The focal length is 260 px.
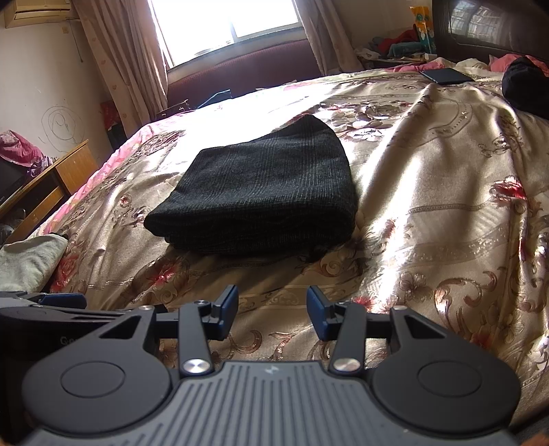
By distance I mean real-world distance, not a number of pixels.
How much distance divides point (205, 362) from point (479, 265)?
0.634 ft

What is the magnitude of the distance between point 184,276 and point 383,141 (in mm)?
320

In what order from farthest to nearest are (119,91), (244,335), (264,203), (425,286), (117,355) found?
(119,91), (264,203), (244,335), (425,286), (117,355)

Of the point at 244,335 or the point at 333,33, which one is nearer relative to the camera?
the point at 244,335

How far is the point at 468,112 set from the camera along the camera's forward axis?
346 millimetres

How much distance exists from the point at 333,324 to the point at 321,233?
136 millimetres

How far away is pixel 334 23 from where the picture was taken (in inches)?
60.75

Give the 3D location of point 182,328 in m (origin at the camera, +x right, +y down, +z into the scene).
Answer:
(-0.028, 0.031, 0.074)

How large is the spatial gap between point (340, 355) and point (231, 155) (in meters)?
0.33

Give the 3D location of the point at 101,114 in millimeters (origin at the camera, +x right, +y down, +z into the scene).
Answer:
(-1741, -1212, 1992)

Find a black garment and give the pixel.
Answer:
(528, 85)

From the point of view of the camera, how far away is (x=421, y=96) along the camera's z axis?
0.43 metres

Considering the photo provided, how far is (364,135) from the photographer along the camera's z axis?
0.38m

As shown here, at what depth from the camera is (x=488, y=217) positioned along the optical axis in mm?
175

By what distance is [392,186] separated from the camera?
0.25 meters

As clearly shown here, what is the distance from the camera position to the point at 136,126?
2.04 m

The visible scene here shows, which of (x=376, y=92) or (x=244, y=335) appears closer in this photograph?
(x=244, y=335)

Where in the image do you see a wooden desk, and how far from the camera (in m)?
[58,181], 1.053 m

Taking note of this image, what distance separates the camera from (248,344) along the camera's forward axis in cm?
17.2
